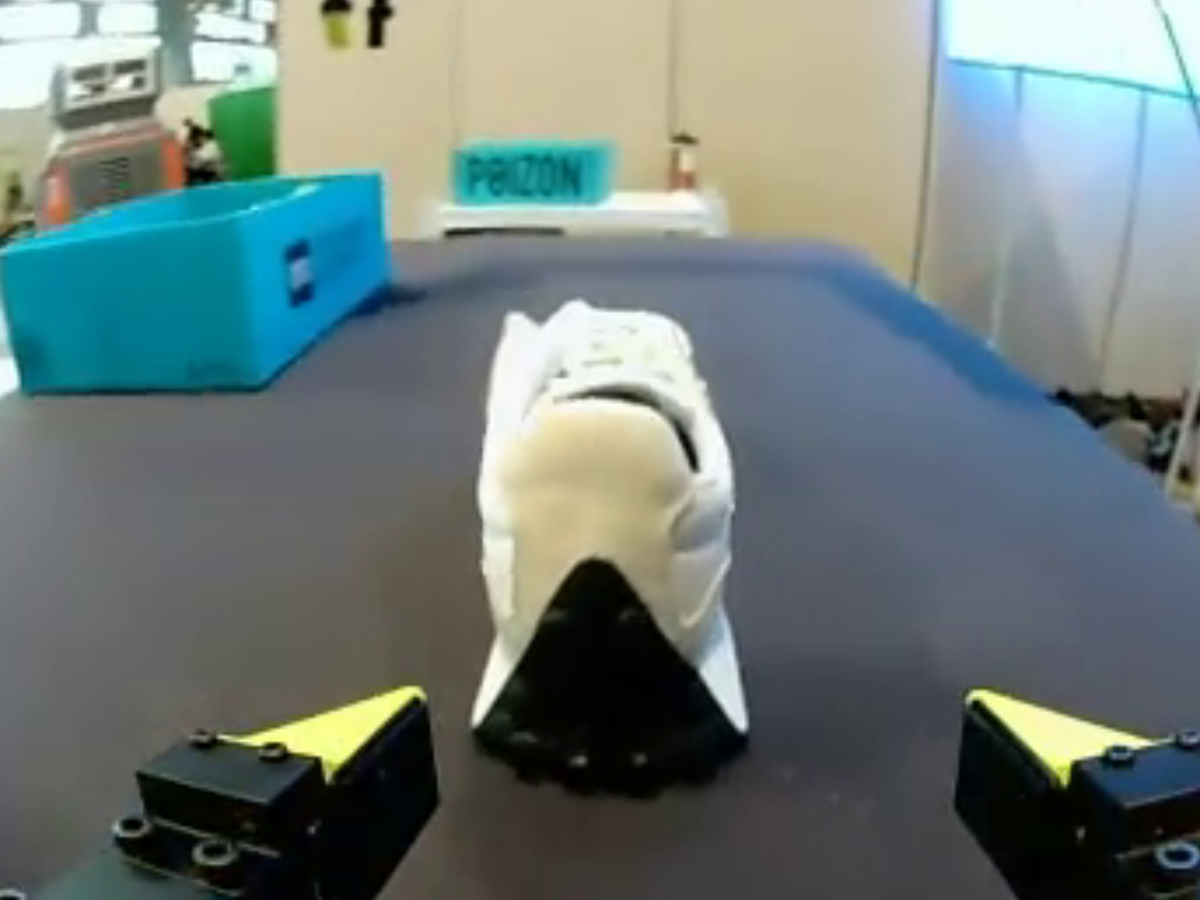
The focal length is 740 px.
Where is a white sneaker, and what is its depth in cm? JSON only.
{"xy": [603, 442], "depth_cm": 19.1}
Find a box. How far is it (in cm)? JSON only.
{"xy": [204, 285], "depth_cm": 46.7}
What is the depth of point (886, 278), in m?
0.953
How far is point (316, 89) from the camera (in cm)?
234.7
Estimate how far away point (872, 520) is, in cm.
38.5
